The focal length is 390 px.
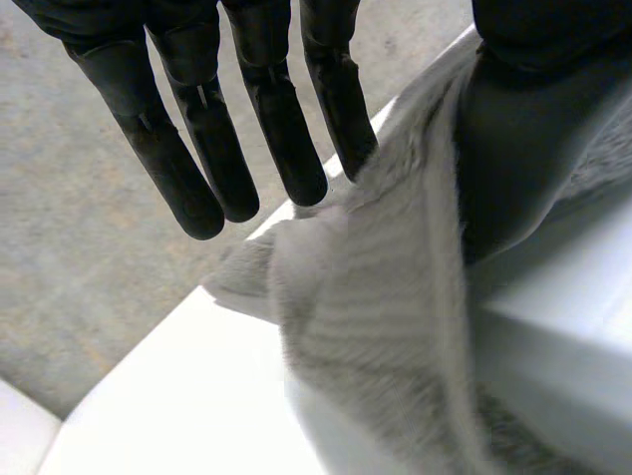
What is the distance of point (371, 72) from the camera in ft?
2.218

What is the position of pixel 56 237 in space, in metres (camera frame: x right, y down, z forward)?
(-0.356, 0.001, 0.533)

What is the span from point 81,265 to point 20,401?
0.188 m

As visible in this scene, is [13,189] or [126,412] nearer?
[126,412]

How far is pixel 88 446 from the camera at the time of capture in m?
0.398

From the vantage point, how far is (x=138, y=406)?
1.277 feet

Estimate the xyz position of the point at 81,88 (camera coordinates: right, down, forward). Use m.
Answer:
(-0.319, -0.203, 0.529)

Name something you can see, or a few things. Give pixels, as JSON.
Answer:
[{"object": "towel", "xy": [375, 296]}]

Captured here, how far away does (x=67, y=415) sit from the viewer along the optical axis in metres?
0.538

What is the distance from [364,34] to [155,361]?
600mm

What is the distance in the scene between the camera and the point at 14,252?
0.518 meters

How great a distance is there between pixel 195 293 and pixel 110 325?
132 mm

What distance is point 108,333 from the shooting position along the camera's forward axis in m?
0.565

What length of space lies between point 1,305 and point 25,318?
1.28 inches

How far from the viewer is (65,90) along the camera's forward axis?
1.717 ft

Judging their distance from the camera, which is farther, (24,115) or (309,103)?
(309,103)

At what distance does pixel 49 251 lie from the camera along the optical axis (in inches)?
20.93

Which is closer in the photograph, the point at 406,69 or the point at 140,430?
the point at 140,430
